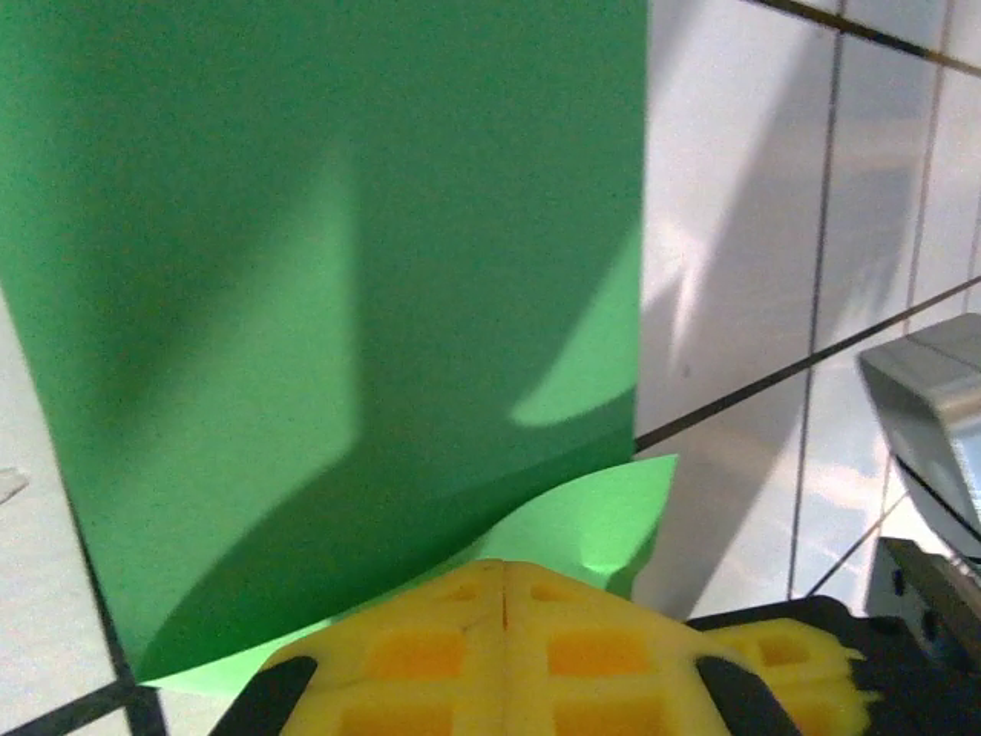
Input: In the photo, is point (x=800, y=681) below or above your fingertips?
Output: Point (x=800, y=681) appears below the fingertips in the photo.
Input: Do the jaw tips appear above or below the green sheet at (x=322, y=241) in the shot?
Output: In the shot, the jaw tips are below the green sheet at (x=322, y=241).
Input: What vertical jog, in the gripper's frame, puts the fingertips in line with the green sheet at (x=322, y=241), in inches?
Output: Shift 2.0 inches up.
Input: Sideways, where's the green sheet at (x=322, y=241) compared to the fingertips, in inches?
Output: Probably 0.9 inches to the left.
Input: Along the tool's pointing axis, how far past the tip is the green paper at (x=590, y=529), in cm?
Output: 2.3 centimetres forward.
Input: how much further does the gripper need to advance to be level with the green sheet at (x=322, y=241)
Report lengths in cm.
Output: That'd be 1.3 centimetres.
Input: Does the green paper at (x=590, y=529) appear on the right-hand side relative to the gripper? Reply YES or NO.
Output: YES
